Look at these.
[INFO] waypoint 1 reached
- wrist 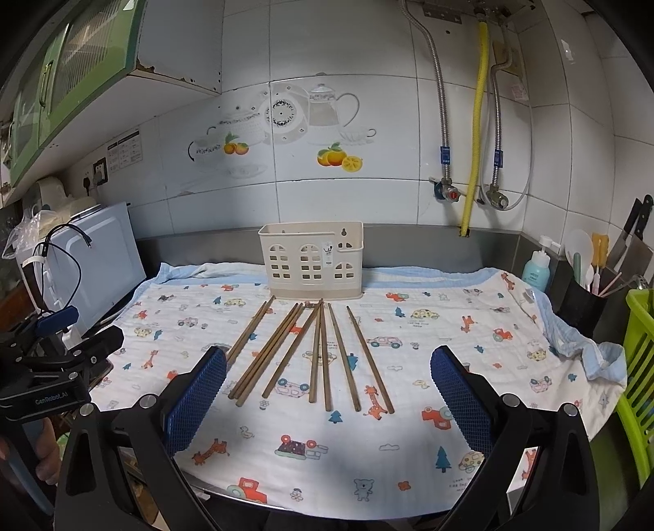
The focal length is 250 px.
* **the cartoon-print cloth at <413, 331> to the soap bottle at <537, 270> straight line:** 12.9 in
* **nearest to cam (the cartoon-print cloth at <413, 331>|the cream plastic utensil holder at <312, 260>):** The cartoon-print cloth
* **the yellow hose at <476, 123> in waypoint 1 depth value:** 15.1 in
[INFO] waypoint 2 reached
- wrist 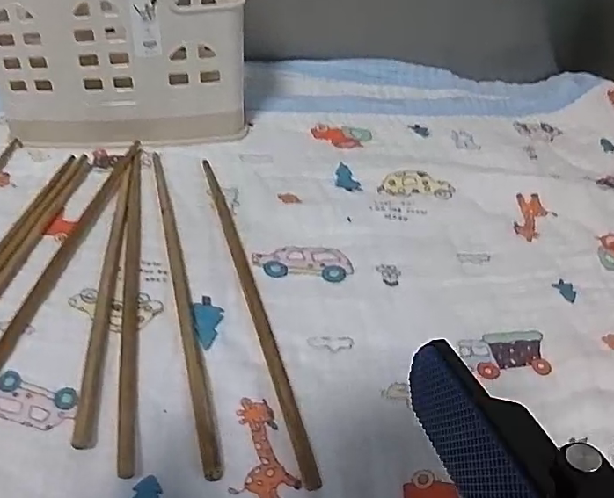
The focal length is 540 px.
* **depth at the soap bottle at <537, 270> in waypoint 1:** 15.8 in
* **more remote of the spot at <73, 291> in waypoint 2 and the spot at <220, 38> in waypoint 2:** The spot at <220, 38> in waypoint 2
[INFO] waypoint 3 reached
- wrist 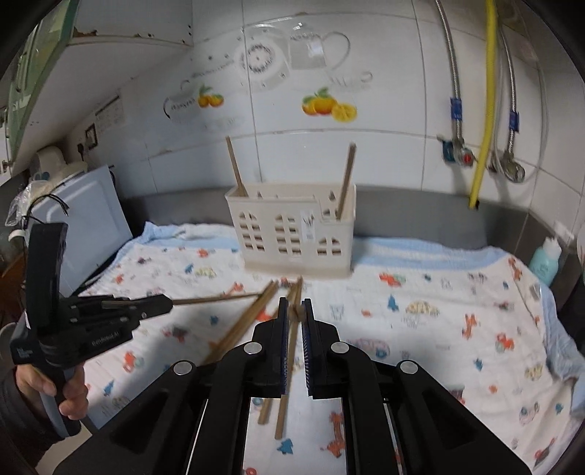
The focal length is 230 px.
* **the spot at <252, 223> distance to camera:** 13.5 in
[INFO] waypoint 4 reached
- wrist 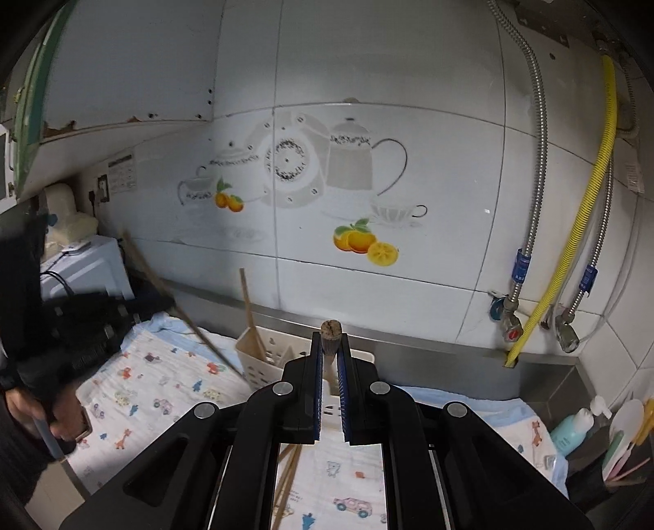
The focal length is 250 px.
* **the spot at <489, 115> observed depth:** 8.9 in
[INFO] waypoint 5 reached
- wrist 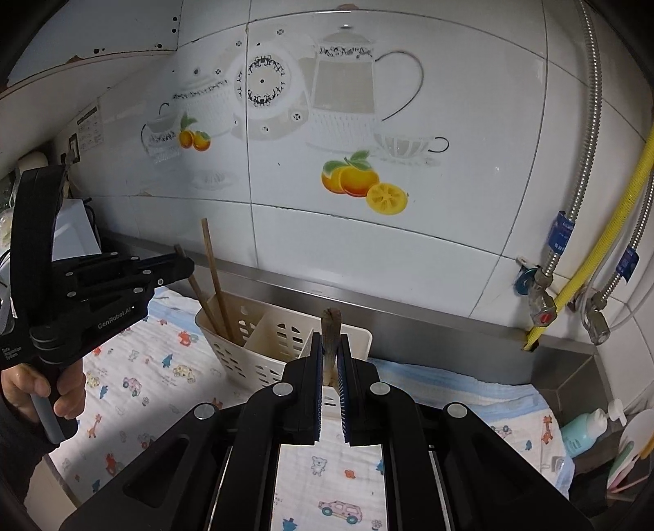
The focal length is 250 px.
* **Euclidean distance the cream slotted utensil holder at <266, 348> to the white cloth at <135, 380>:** 10.4 in
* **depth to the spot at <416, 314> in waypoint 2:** 11.3 in
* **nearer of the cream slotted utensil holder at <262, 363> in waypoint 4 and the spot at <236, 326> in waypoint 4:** The cream slotted utensil holder at <262, 363> in waypoint 4
